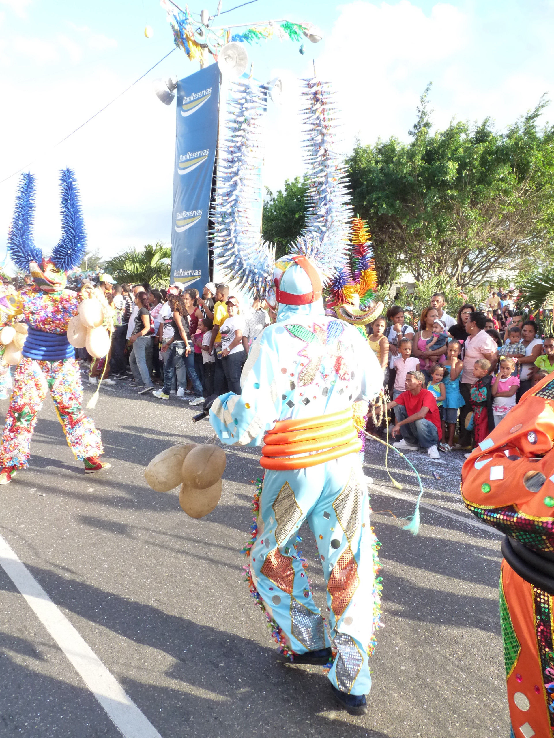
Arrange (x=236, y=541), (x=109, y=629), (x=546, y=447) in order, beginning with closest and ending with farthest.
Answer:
(x=546, y=447)
(x=109, y=629)
(x=236, y=541)

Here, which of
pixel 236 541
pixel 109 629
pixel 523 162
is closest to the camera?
pixel 109 629

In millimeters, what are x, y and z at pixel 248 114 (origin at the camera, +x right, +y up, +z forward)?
(-120, 1087, 2236)

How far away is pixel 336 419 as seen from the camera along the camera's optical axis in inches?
84.4

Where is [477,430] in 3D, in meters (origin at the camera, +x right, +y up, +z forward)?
(2.30, -0.70, 6.02)

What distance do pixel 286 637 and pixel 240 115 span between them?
89.1 inches

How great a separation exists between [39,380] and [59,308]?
0.64 meters

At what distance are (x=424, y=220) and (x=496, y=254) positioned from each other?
324cm

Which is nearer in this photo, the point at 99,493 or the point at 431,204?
the point at 99,493

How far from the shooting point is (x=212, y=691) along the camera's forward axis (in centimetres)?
222

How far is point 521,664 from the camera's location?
50.9 inches

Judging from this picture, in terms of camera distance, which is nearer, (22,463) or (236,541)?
(236,541)

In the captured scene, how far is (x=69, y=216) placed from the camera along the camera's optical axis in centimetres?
432

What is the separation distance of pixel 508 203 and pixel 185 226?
10.8 m

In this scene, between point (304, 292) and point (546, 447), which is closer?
point (546, 447)

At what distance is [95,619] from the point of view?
271 cm

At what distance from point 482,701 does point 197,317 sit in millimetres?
7354

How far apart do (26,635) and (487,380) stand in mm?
5151

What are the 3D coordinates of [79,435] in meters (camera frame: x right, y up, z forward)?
(-1.73, -0.58, 4.60)

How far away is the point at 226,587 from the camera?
9.98 feet

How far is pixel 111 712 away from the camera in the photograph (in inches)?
82.7

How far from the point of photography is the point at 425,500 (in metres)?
4.64

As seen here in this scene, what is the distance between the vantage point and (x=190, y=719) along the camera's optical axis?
207 cm
